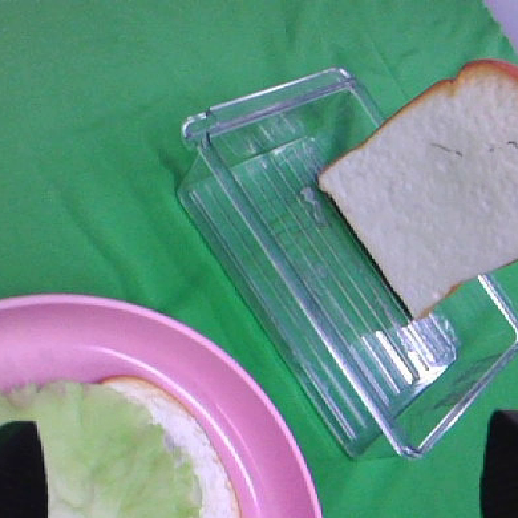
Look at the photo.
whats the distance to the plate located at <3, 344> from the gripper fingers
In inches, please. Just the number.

6.8

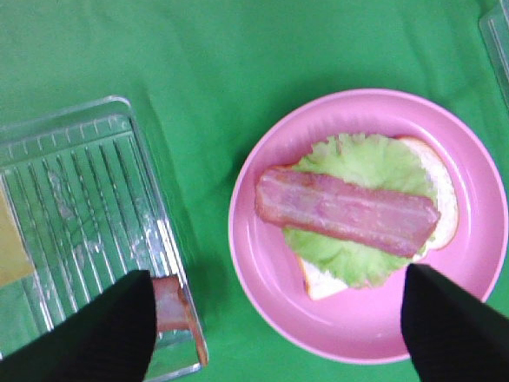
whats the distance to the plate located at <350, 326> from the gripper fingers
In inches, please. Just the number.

9.5

